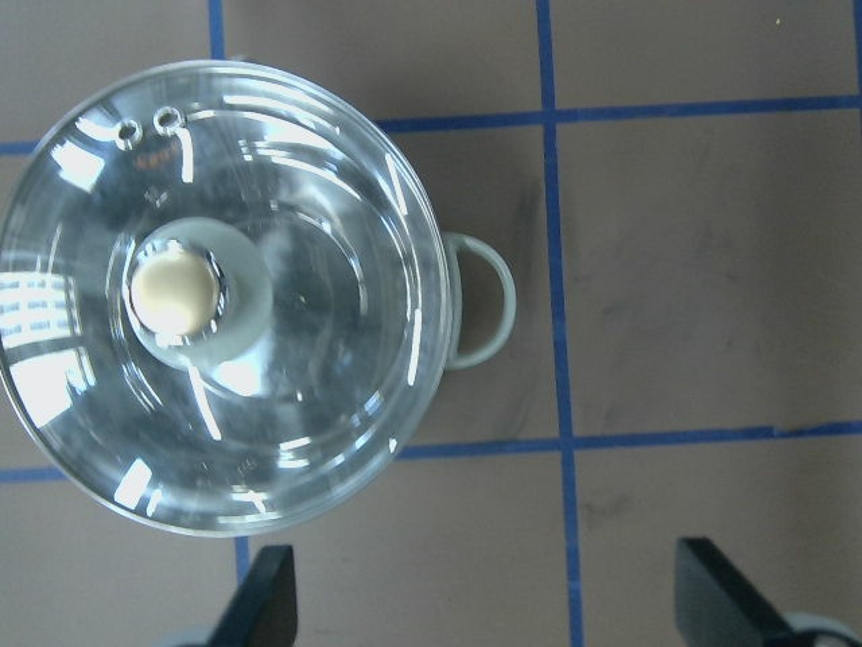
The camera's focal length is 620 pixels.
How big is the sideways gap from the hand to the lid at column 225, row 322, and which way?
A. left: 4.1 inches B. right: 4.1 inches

A

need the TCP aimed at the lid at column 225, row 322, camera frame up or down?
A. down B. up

B

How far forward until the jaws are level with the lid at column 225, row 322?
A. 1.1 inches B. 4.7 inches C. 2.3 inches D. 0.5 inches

B

